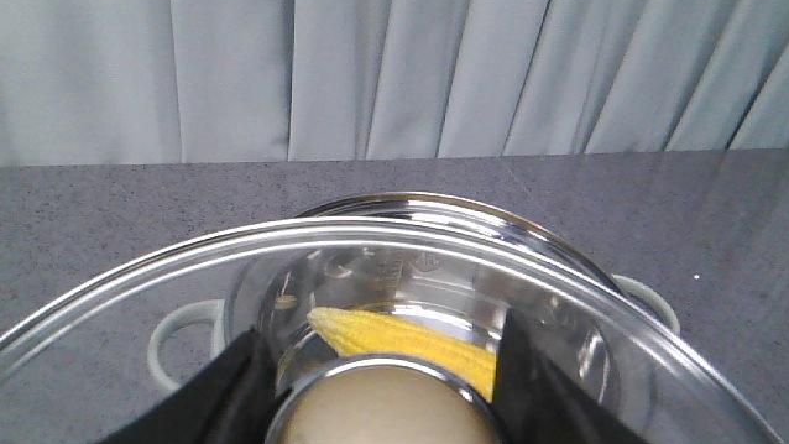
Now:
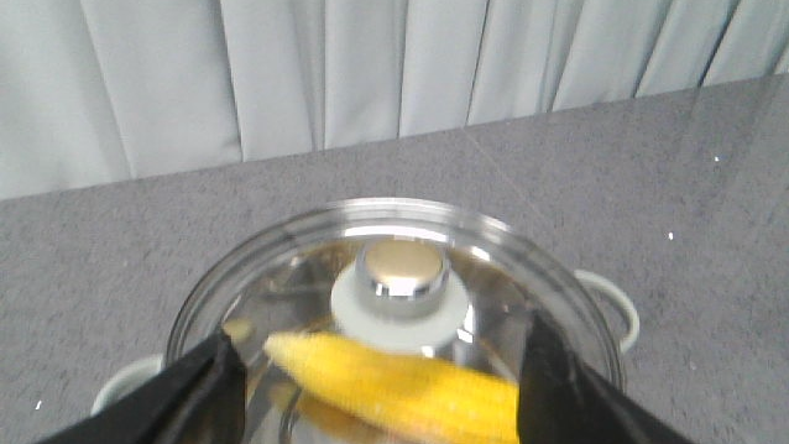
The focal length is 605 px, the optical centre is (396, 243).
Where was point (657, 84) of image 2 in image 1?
[686, 142]
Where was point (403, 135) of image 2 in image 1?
[441, 156]
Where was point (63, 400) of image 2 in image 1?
[100, 349]
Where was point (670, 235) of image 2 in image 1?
[697, 276]
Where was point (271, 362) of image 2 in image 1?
[314, 331]
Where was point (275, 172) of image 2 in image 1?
[317, 174]
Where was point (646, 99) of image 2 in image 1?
[675, 153]
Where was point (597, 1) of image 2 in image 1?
[640, 53]
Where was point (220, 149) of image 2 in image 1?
[269, 145]
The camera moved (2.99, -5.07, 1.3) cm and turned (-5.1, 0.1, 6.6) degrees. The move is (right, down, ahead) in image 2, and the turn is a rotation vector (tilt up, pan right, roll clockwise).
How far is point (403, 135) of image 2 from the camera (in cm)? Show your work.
Match in image 1: (441, 156)
Lens distortion: small
Corrected for the turn = (441, 156) rotated by (5.1, -0.1, -6.6) degrees = (427, 96)
Shift in y = 96 - 135 = -39 px
Pixels from centre = 96 - 243 = -147 px
Depth = (focal length × move down - pixels from centre × move ahead) / shift = (605 × (-5.07) - (-147) × 1.3) / (-39) = (-3067.35 - (-191.1)) / (-39) = -2876.25 / (-39) = 73.8 cm
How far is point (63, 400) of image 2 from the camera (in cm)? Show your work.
Match in image 1: (100, 349)
Lens distortion: small
Corrected for the turn = (100, 349) rotated by (5.1, -0.1, -6.6) degrees = (114, 327)
Shift in y = 327 - 400 = -73 px
Pixels from centre = 327 - 243 = 84 px
Depth = (focal length × move down - pixels from centre × move ahead) / shift = (605 × (-5.07) - 84 × 1.3) / (-73) = (-3067.35 - 109.2) / (-73) = -3176.55 / (-73) = 43.5 cm
